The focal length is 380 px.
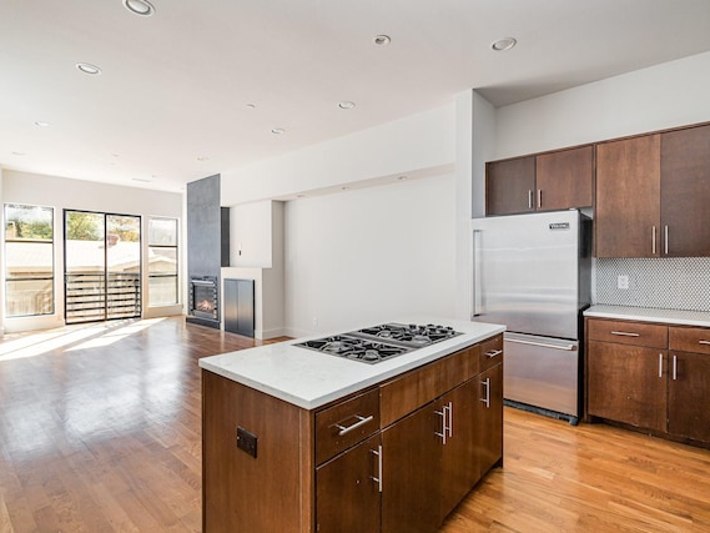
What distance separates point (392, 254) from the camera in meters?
5.30

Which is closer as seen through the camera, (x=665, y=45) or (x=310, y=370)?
(x=310, y=370)

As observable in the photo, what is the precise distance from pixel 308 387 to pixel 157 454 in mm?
2062

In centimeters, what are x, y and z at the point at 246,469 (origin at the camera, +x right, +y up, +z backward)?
(-41, -78, -147)

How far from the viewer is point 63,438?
295cm

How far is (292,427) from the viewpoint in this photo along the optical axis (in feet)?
4.20

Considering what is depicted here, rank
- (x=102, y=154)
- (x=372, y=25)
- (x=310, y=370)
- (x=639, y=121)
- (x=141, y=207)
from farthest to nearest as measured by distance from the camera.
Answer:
1. (x=141, y=207)
2. (x=102, y=154)
3. (x=639, y=121)
4. (x=372, y=25)
5. (x=310, y=370)

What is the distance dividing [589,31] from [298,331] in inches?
220

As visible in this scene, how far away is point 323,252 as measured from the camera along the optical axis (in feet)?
20.5

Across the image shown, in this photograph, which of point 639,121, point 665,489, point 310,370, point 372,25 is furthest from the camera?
point 639,121

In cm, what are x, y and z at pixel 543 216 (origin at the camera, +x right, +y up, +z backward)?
(161, 43, -322)

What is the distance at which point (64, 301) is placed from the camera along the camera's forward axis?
784 cm

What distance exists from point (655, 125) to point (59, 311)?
990cm

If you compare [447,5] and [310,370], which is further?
[447,5]

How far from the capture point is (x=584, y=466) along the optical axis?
250 cm

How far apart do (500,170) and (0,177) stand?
27.1 feet

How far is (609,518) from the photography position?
1.99 m

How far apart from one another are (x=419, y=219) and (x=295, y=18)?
2.89 metres

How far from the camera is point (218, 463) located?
5.27ft

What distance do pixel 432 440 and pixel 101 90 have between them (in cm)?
428

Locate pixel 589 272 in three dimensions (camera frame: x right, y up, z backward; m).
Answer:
(2.17, -0.06, -3.49)

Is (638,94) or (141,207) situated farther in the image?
(141,207)

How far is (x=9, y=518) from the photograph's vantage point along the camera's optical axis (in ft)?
6.72
